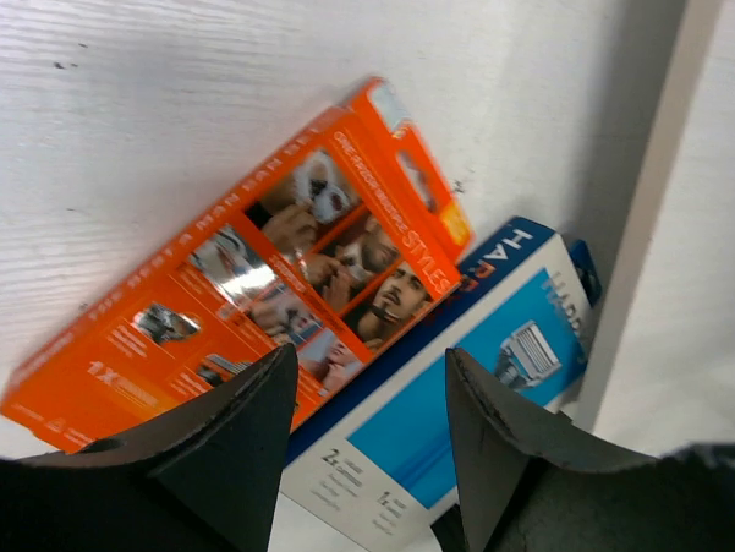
Question: Is your hand currently to the left of the orange box @ [330, 250]?
Answer: No.

Question: Tell me whether the orange box @ [330, 250] needs to go down or up in the image to reach the blue-and-white box @ [371, 462].
Answer: Down.

Question: Is advancing the gripper 30 mm too little to take its fingertips up to the orange box @ [330, 250]?
Answer: Yes.

